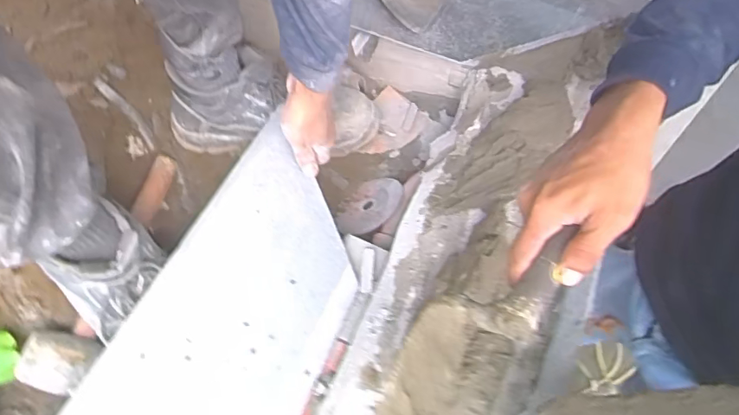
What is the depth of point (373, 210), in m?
0.671
